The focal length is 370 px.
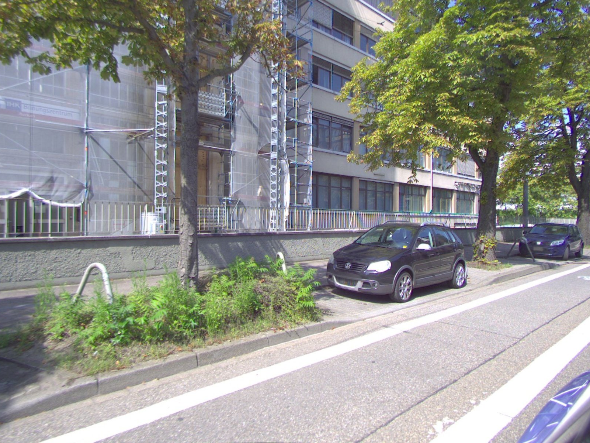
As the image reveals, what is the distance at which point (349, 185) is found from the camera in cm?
2851

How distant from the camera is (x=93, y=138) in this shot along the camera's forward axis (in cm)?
1295

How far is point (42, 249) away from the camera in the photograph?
22.7 feet

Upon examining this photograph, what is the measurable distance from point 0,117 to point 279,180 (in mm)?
10577

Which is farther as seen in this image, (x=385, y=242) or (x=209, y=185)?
(x=209, y=185)

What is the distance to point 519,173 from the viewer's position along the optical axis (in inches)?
905

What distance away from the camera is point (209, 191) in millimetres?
16144

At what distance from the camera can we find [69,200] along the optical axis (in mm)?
12088

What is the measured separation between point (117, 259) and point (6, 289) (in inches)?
81.7

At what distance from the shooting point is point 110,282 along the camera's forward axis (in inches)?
295

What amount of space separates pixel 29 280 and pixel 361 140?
11.4m

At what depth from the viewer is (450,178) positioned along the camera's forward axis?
39.7m

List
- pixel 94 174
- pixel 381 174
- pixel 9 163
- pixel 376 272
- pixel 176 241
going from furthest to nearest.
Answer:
pixel 381 174, pixel 94 174, pixel 9 163, pixel 176 241, pixel 376 272

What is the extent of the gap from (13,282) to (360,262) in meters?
6.64

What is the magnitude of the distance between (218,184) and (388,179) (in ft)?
63.9

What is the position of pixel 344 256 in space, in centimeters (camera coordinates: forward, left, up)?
(756, -100, -68)

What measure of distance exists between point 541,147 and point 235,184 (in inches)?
703

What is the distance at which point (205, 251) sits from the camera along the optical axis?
947 centimetres

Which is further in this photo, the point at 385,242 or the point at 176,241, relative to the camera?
the point at 176,241

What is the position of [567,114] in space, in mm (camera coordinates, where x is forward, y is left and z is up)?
(22327, -15698, 5922)

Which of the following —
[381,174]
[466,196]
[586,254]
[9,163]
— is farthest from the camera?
[466,196]

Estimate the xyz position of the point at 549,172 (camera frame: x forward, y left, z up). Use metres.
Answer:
(21.39, -14.04, 2.59)

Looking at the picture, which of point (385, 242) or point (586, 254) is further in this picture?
point (586, 254)
